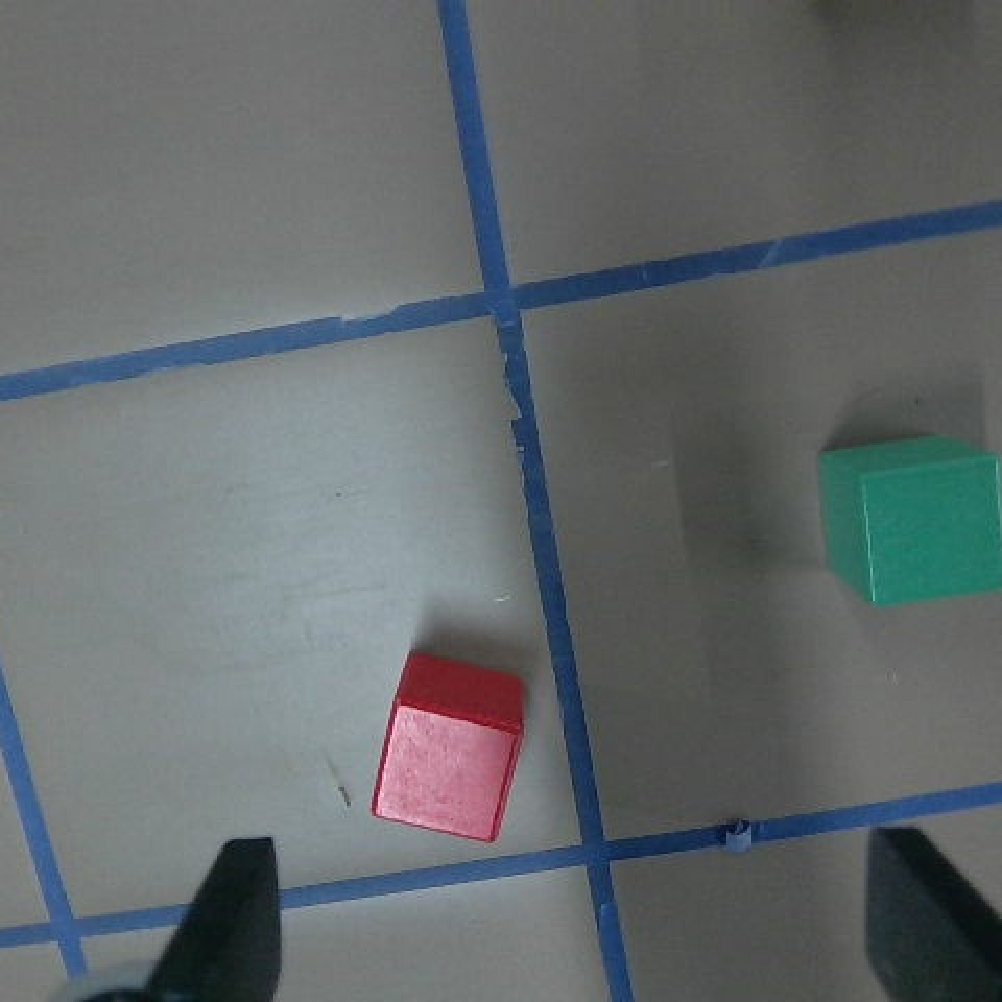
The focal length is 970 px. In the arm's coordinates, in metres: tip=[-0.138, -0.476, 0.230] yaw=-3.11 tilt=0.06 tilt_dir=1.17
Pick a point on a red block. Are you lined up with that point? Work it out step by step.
Red block: pixel (454, 729)
Spot straight below the gripper: (537, 551)
Error right in the picture ≈ -0.033 m
Error up in the picture ≈ -0.058 m
Picture right, in the arm's axes = (cos(yaw), sin(yaw)) = (cos(-3.11), sin(-3.11)) = (-1.000, -0.032)
Picture up, in the arm's axes = (-sin(yaw), cos(yaw)) = (0.032, -1.000)
Move = error right × picture right + error up × picture up = -0.033 × (-1.000, -0.032) + (-0.058) × (0.032, -1.000) = (0.031, 0.059) m
New position = tip + move = (-0.138, -0.476) + (0.031, 0.059) = (-0.107, -0.417) m
Length of the move = √(0.031² + 0.059²) = 0.067 m
Lined up (within 0.02 m)? 0.067 ≥ 0.02, so no
